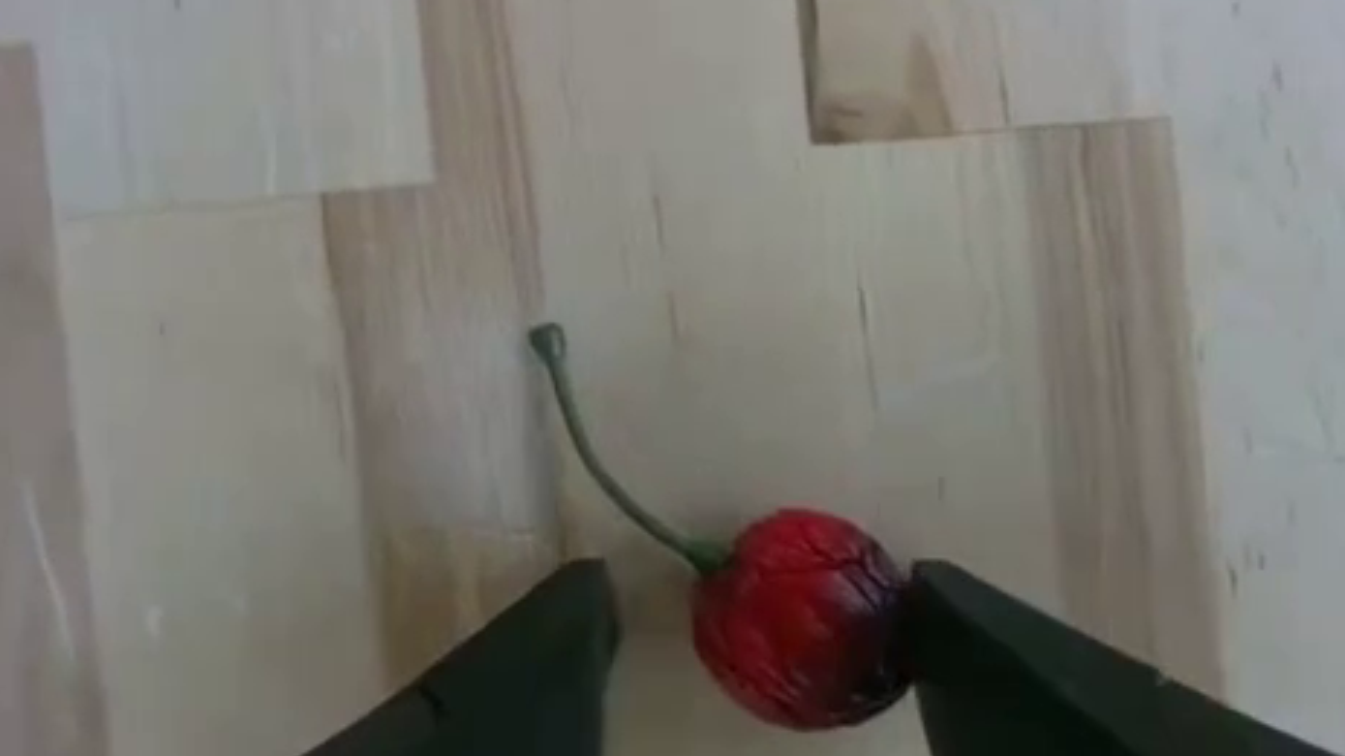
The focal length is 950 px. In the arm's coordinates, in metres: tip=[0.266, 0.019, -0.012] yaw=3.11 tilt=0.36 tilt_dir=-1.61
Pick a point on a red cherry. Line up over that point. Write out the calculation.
Red cherry: at (800, 617)
Spot straight below the gripper: (777, 602)
Offset right in the picture ≈ 0.002 m
Offset up in the picture ≈ -0.001 m
Picture right, in the arm's axes = (cos(yaw), sin(yaw)) = (cos(3.11), sin(3.11)) = (-1.000, 0.032)
Picture up, in the arm's axes = (-sin(yaw), cos(yaw)) = (-0.032, -1.000)
Move = offset right · picture right + offset up · picture up = 0.002 · (-1.000, 0.032) + (-0.001) · (-0.032, -1.000) = (-0.002, 0.001) m
Goal = tip + move = (0.266, 0.019) + (-0.002, 0.001) = (0.264, 0.020) m
Distance to move = √((-0.002)² + 0.001²) = 0.002 m
Lined up before the move (within 0.02 m)? 0.002 < 0.02, so yes
